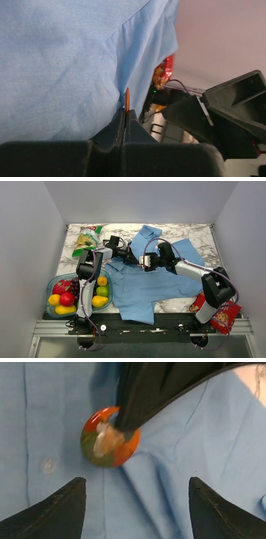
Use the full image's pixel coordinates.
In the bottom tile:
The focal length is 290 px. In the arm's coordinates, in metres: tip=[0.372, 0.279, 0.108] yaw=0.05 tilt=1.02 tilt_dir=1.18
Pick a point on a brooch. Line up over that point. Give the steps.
Brooch: pixel (110, 438)
Where the gripper would land: (77, 474)
Gap right in the picture ≈ 0.009 m
Gap up in the picture ≈ 0.027 m
Picture right, in the arm's axes = (cos(yaw), sin(yaw)) = (cos(0.05), sin(0.05)) = (0.999, 0.050)
Picture up, in the arm's axes = (-sin(yaw), cos(yaw)) = (-0.050, 0.999)
Move = gap right × picture right + gap up × picture up = 0.009 × (0.999, 0.050) + 0.027 × (-0.050, 0.999) = (0.008, 0.027) m
New position = tip + move = (0.372, 0.279) + (0.008, 0.027) = (0.380, 0.306) m
Distance to move = √(0.008² + 0.027²) = 0.028 m
Lined up already (within 0.02 m)? 0.028 ≥ 0.02, so no
